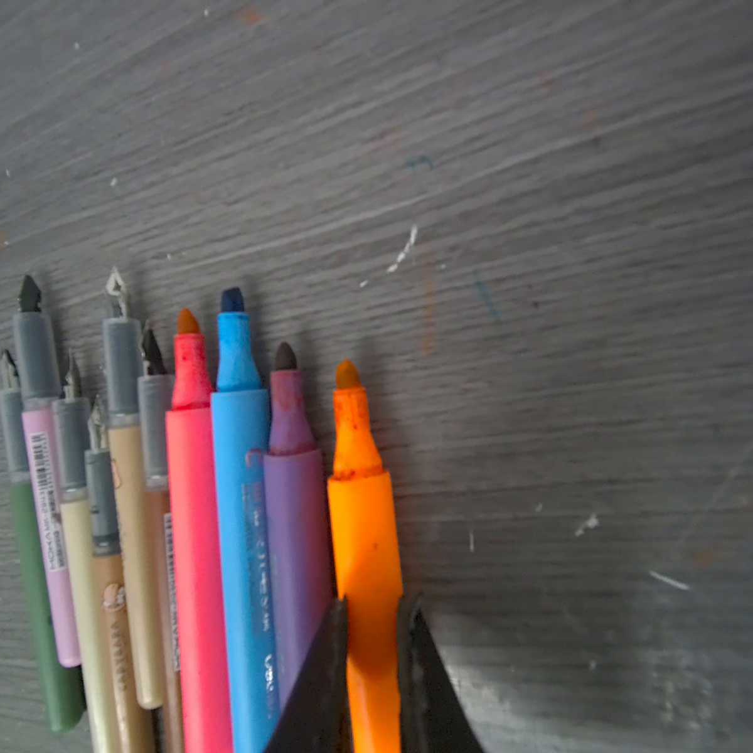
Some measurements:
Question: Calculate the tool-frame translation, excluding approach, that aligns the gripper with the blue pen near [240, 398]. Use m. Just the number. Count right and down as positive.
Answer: -0.034, -0.035

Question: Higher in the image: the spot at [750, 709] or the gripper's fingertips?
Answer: the gripper's fingertips

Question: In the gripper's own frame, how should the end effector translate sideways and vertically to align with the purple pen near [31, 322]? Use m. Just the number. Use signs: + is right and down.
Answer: -0.113, -0.041

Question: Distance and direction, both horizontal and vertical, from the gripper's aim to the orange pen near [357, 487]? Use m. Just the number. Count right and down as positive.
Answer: -0.004, -0.024

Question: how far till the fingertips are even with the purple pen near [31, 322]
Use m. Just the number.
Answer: 0.072

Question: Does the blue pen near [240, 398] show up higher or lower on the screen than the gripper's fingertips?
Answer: higher

